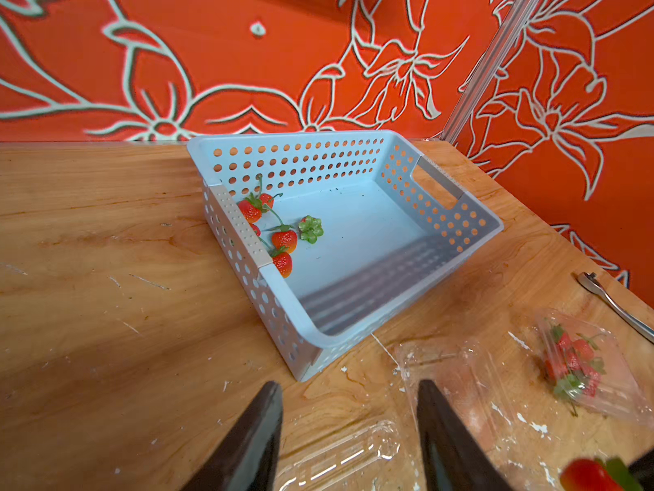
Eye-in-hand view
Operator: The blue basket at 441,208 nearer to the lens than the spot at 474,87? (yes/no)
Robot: Yes
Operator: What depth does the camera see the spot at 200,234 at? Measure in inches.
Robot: Depth: 11.3 inches.
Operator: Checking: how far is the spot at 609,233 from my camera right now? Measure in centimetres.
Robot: It's roughly 52.6 centimetres from the lens.
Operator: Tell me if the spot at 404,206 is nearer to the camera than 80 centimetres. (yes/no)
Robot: Yes
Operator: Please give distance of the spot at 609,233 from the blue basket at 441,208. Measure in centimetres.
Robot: 46.3 centimetres
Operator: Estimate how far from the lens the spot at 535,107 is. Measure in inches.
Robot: It's about 22.9 inches away.
